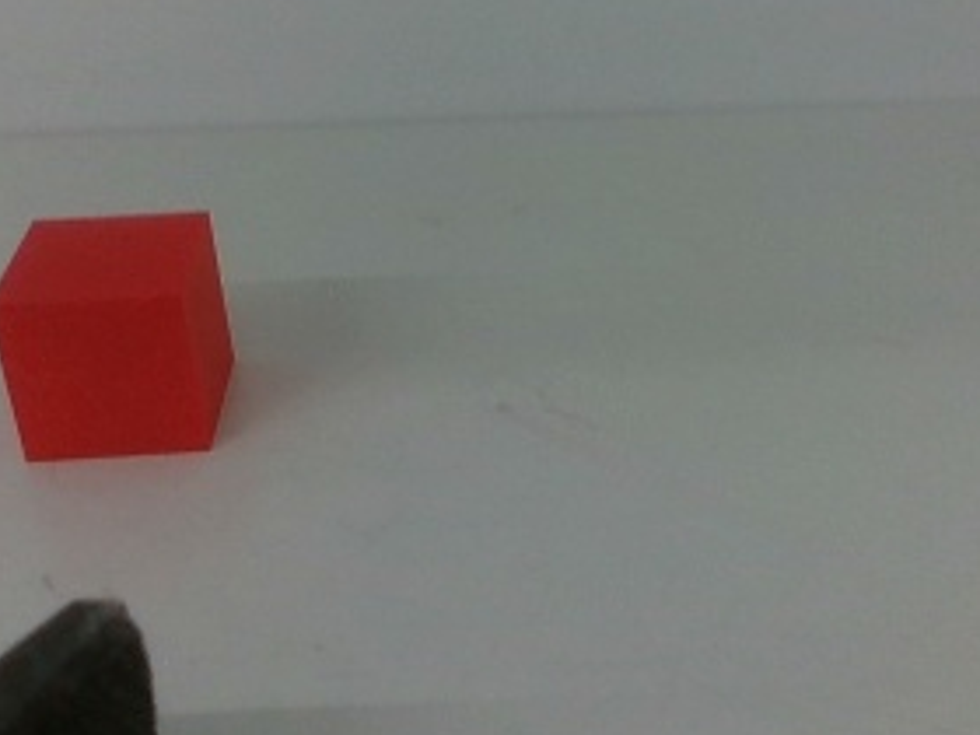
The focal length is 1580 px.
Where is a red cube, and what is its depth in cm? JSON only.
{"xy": [110, 323], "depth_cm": 42.7}
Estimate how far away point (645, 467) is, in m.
0.438
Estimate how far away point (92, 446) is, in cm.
44.5
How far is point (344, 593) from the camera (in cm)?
39.4
